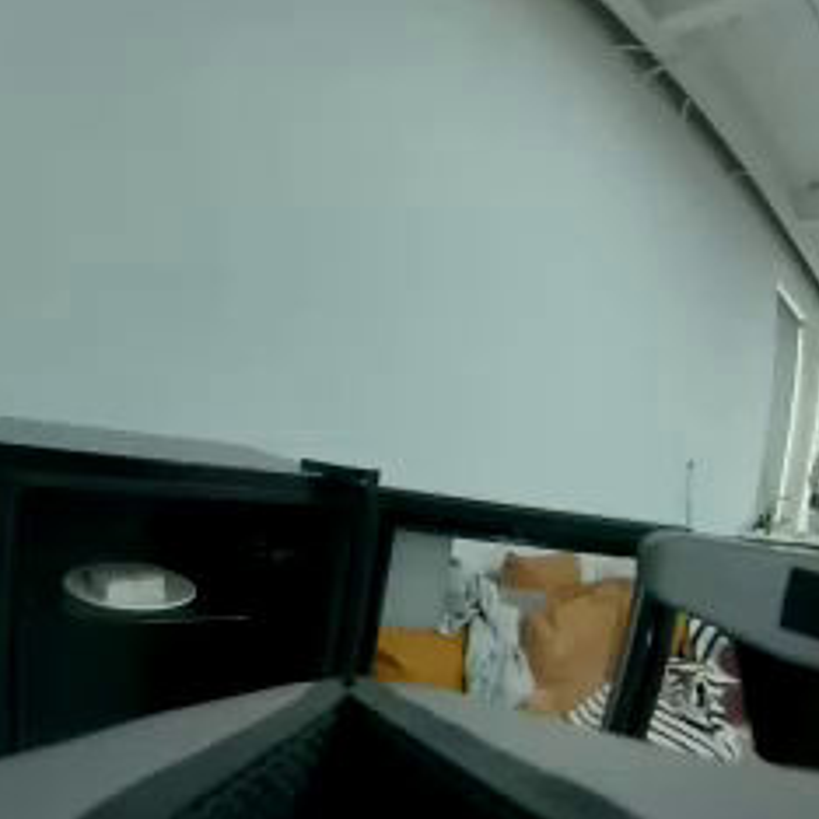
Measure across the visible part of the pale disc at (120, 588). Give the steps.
Actual span ≈ 14.2 cm
Opposite edges: (64, 588), (194, 588)
Span in pixels = 194 - 64 = 130 px
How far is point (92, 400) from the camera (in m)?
0.81
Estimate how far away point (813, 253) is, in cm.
263.1
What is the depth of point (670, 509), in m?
1.96
